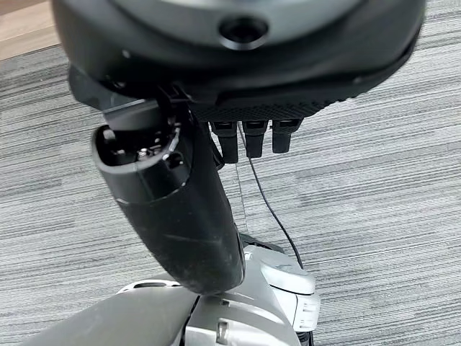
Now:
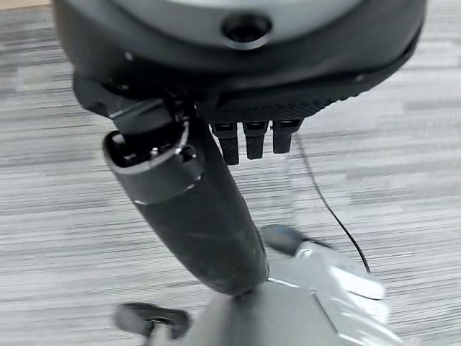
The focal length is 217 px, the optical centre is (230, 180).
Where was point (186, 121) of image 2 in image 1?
on the gripper
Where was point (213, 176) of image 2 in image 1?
on the gripper
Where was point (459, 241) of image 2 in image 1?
[425, 237]
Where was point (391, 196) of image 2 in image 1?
[344, 194]
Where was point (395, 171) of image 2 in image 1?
[346, 169]
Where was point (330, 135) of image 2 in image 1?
hidden
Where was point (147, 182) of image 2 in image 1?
on the gripper
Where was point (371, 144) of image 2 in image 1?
[318, 144]
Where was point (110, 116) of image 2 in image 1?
on the gripper
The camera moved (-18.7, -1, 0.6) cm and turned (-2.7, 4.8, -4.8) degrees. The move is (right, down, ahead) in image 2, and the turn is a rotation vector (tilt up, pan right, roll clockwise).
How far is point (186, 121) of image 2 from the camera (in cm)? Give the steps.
Match in image 1: it moves with the camera, so can't triangulate
Estimated depth: about 6.3 cm
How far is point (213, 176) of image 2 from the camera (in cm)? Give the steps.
Match in image 1: it moves with the camera, so can't triangulate
Estimated depth: about 7.4 cm
